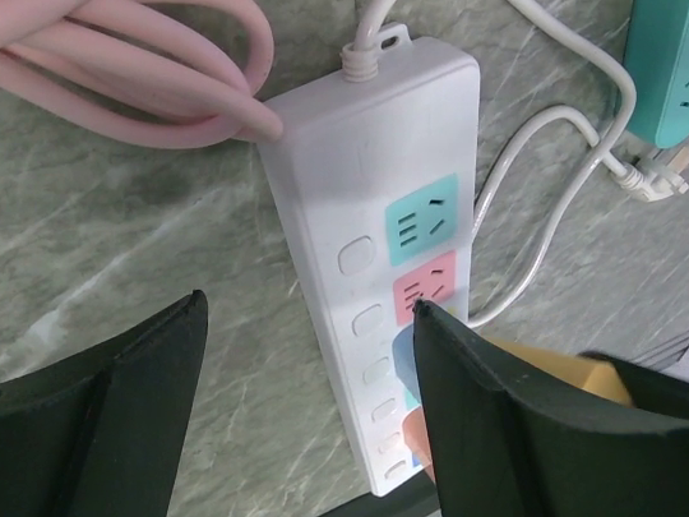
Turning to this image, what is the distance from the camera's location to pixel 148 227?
0.176 metres

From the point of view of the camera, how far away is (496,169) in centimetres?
25.4

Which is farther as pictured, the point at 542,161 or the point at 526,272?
the point at 526,272

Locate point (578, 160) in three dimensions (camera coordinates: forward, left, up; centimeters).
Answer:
(29.4, -13.7, 5.8)

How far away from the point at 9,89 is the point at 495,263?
0.267 metres

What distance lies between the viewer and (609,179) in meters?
0.326

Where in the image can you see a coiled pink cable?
(114, 54)

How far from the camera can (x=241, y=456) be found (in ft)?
0.963

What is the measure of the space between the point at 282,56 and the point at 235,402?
0.576 ft

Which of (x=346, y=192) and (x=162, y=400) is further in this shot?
(x=346, y=192)

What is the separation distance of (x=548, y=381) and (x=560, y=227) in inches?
10.58

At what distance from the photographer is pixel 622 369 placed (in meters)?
0.140

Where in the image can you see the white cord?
(585, 170)

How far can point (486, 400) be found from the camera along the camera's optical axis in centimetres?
8.2

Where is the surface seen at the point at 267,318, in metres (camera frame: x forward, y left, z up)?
(0.235, 0.036, -0.028)

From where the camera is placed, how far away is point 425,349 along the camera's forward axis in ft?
0.437

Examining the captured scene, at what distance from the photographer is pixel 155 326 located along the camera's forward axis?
0.114 m

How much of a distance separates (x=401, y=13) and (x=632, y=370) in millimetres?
138

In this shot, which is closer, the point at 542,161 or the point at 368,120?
the point at 368,120
